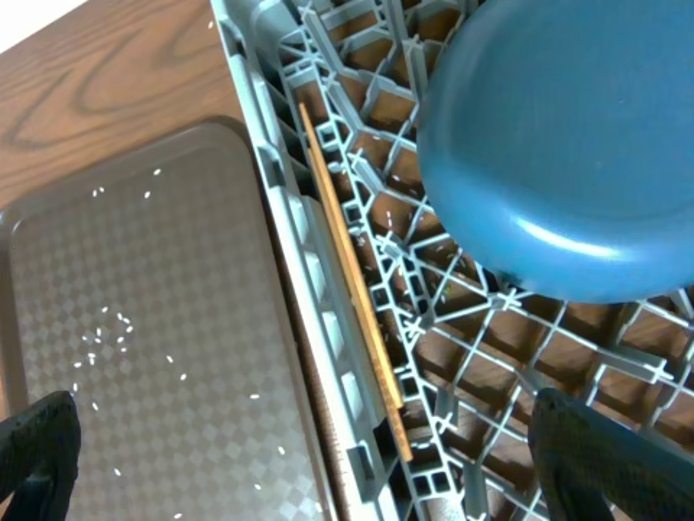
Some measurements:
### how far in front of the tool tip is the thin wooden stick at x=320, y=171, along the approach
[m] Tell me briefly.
0.28 metres forward.

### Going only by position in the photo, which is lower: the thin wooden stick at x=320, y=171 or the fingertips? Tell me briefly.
The fingertips are lower in the photo.

